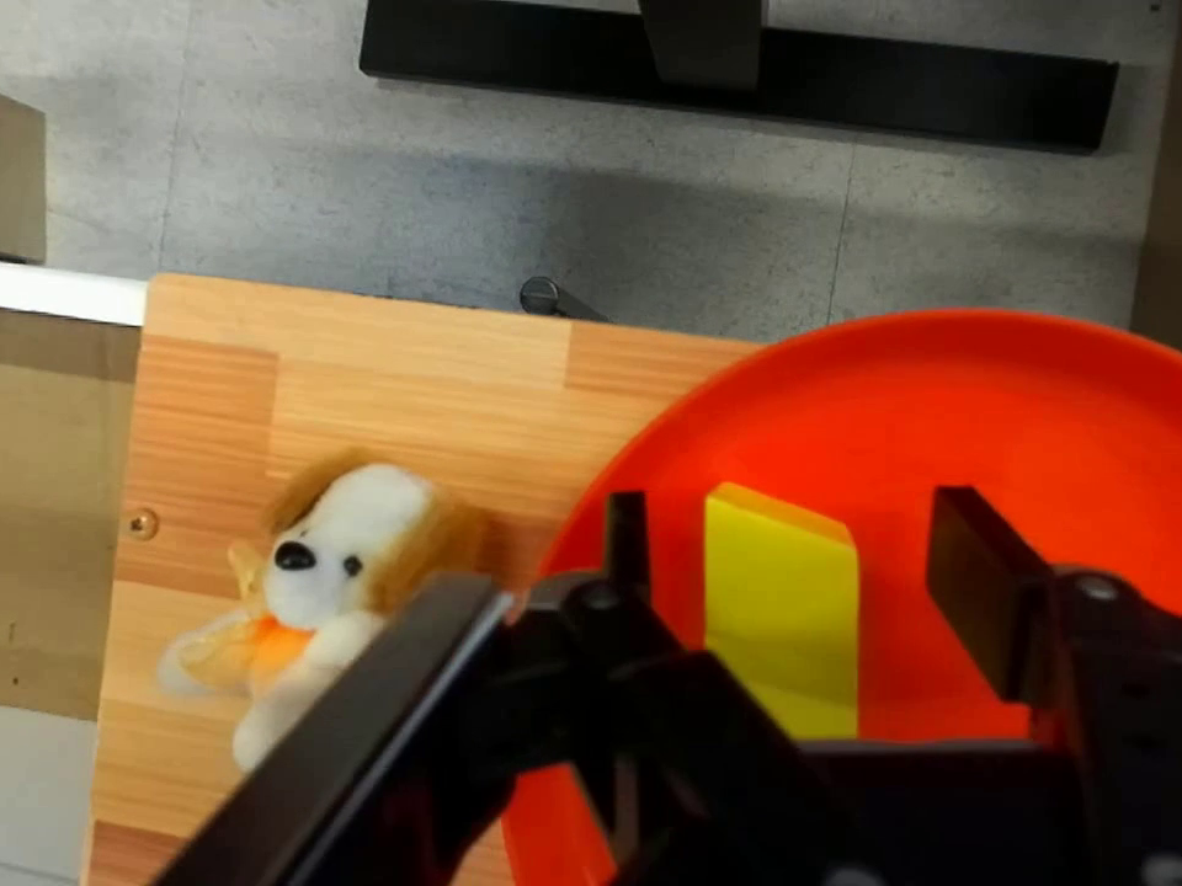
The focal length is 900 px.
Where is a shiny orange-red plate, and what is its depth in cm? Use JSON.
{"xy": [1106, 407], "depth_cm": 18.3}
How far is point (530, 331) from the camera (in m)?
0.211
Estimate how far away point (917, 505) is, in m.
0.194
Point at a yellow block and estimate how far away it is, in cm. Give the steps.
Location: (782, 604)
Edge pixels: (704, 611), (857, 611)
Apparent size = 857 − 704 = 153 px
Real size ≈ 3.0 cm
Depth = focal length × real size ÷ apparent size = 900 × 3.0 ÷ 153 = 17.6 cm
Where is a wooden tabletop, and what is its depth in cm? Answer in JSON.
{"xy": [453, 393], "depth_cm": 21.3}
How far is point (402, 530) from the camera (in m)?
0.192
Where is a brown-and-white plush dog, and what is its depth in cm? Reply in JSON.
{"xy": [329, 604], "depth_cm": 18.3}
